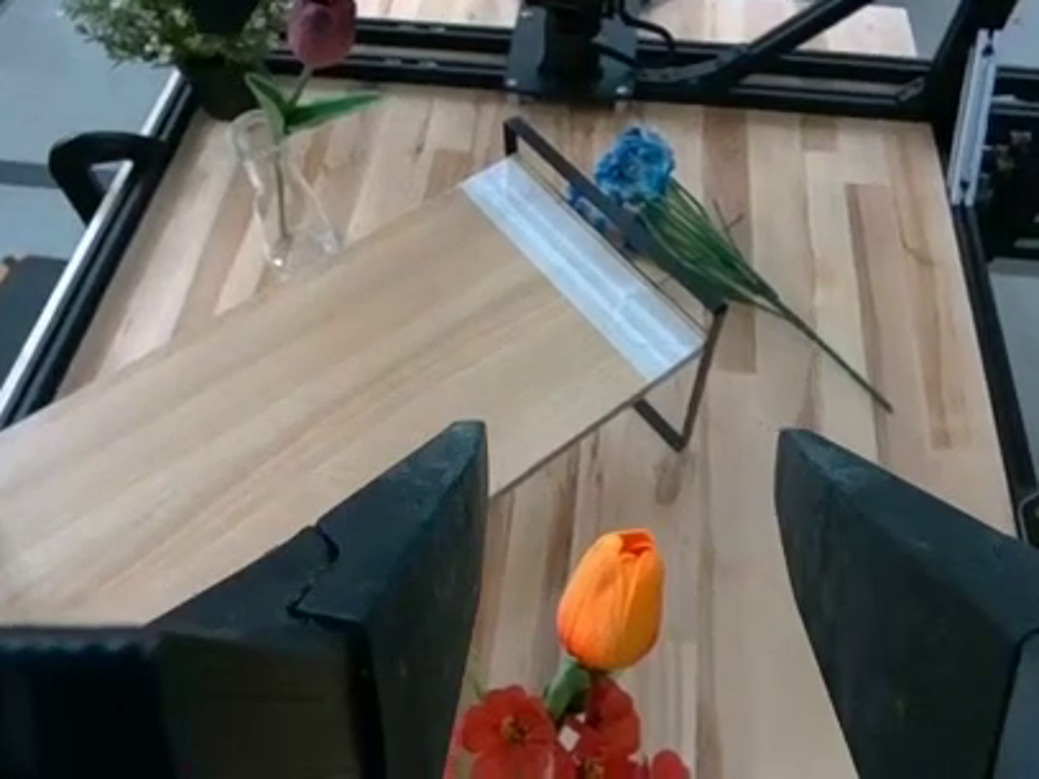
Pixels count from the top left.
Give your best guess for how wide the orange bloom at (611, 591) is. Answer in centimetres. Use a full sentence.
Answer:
Measured across, the orange bloom at (611, 591) comes to 3.5 cm.
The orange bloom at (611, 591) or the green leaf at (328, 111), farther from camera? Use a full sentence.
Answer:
Between the orange bloom at (611, 591) and the green leaf at (328, 111), the greater distance from the camera belongs to the green leaf.
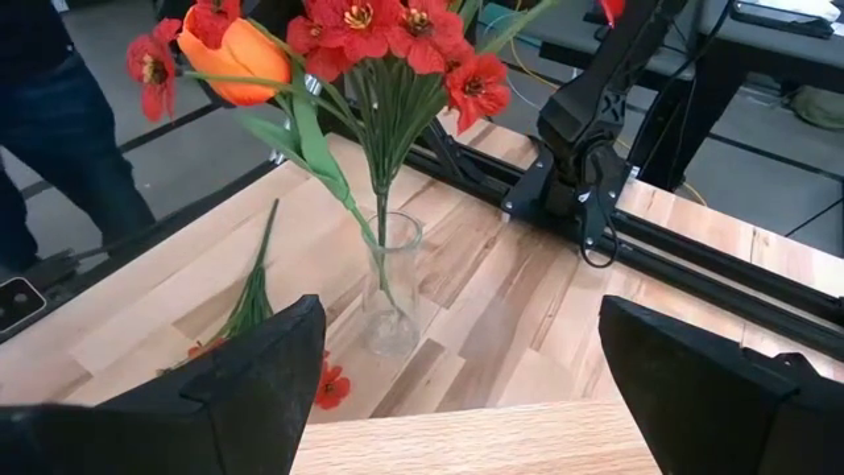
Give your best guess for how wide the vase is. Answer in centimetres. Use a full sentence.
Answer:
Measured across, the vase comes to 4.4 cm.
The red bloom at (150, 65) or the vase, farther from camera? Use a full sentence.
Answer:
Between the red bloom at (150, 65) and the vase, the greater distance from the camera belongs to the vase.
